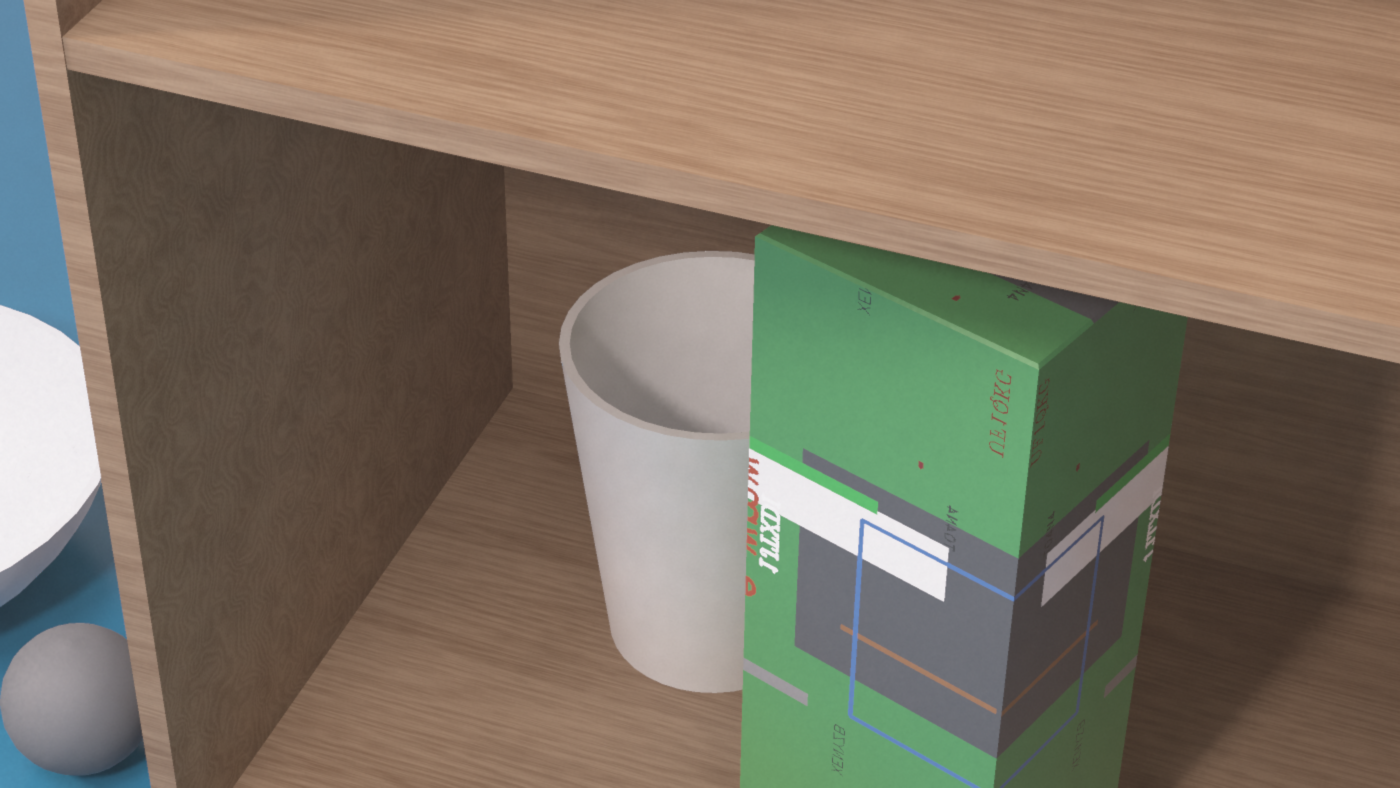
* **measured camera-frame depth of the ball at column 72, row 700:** 77.3 centimetres
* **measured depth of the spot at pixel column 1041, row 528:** 63.0 centimetres
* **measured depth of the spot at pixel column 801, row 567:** 68.0 centimetres
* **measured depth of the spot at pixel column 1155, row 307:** 54.3 centimetres
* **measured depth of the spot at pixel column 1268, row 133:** 57.9 centimetres
